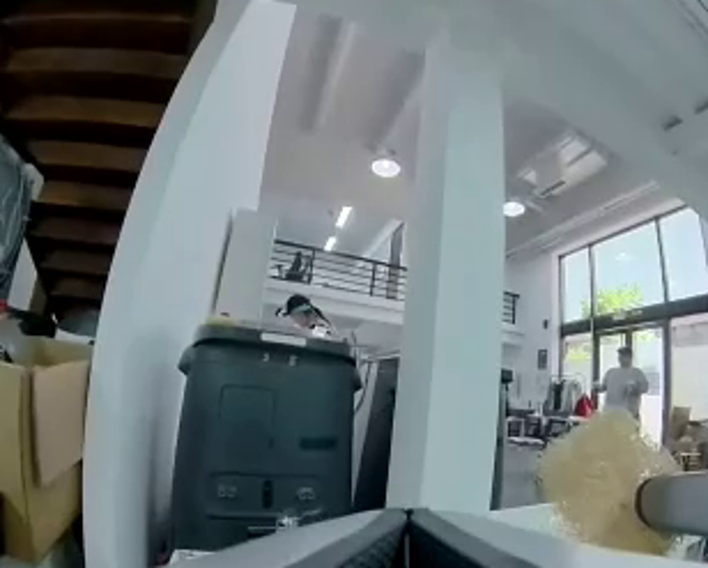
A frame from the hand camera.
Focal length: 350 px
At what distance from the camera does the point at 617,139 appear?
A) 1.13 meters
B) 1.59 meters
B) 1.59 meters

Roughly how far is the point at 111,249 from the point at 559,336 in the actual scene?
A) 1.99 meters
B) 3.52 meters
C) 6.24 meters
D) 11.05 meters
C) 6.24 meters

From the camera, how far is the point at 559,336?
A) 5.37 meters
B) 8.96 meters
A) 5.37 meters

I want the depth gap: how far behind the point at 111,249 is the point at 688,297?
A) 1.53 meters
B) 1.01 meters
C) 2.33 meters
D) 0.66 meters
A) 1.53 meters

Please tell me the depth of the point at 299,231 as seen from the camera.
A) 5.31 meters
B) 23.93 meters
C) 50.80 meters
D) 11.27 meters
A) 5.31 meters

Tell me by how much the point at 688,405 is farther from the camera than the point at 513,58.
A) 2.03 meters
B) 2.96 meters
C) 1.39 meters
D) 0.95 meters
A) 2.03 meters

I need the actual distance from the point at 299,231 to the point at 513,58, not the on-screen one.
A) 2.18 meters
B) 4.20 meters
B) 4.20 meters

